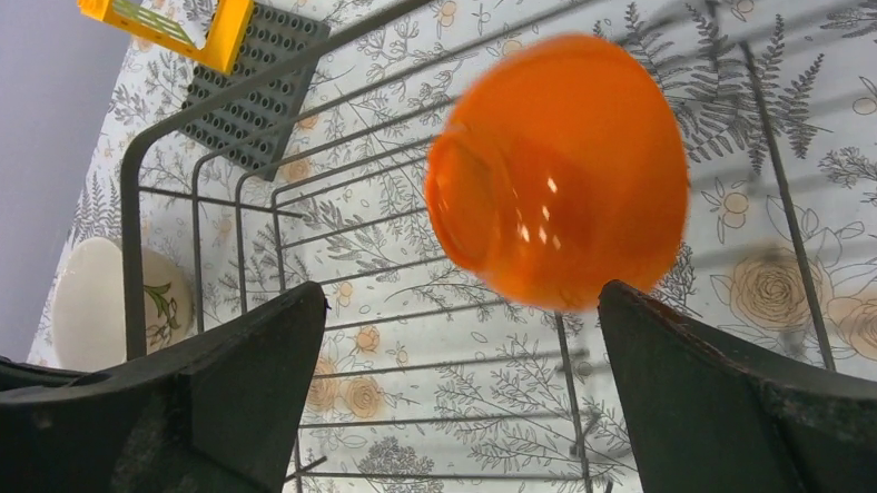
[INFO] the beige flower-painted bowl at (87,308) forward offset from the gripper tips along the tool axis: 5 inches
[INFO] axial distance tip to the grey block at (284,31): 11 inches
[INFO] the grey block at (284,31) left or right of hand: left
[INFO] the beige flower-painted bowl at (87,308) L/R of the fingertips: left
